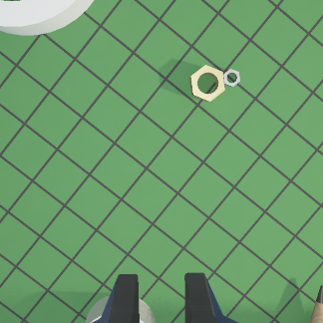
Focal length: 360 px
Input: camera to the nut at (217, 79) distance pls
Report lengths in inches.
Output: The depth is 8.5in.
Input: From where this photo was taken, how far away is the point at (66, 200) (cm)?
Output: Roughly 23.6cm from the viewpoint.
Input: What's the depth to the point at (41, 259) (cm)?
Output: Approximately 24.1cm.
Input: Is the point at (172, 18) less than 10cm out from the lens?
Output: No
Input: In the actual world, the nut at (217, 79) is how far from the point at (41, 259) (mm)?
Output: My estimate is 162mm.
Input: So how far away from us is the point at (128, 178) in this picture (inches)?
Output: Close to 9.2in.
